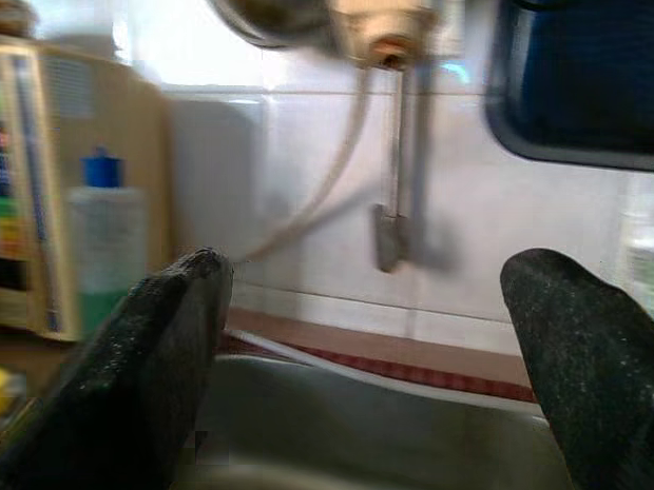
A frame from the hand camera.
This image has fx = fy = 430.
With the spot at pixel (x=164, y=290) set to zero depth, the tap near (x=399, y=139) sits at 36.8 centimeters.
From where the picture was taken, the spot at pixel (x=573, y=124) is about 38.0 centimeters away.
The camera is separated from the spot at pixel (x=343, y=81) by 46.9 centimeters.
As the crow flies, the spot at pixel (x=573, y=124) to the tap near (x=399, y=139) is 16.1 centimeters.
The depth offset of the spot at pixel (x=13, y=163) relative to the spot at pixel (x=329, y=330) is -13.5 centimeters.
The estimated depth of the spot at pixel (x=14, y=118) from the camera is 36.9 centimeters.
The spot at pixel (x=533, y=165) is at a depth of 43.2 centimeters.
